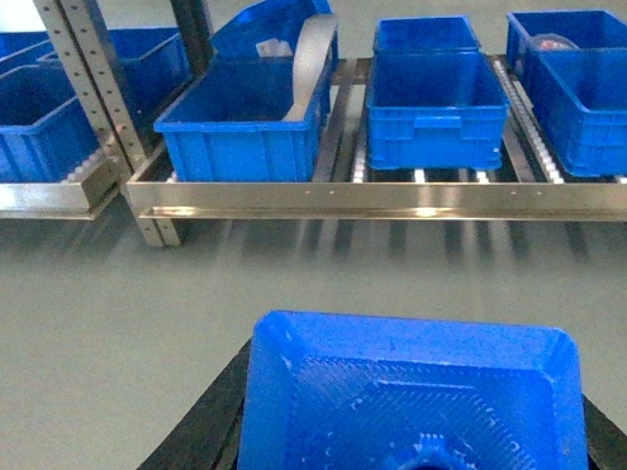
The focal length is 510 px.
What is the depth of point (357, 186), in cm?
118.7
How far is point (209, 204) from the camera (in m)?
1.254
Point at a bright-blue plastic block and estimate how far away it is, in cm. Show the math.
Location: (379, 416)
Opposite edges: (245, 414), (583, 414)
Size in pixels = 583 − 245 = 338 px
Actual size ≈ 4.4 cm
Depth = focal length × actual size ÷ size in pixels = 510 × 4.4 ÷ 338 = 6.6 cm
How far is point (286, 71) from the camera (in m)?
1.549
